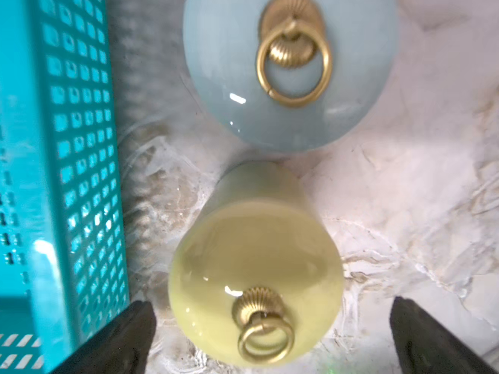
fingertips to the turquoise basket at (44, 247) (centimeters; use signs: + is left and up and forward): +9, +2, +1
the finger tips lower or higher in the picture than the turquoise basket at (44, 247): lower
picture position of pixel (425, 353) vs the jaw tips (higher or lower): lower
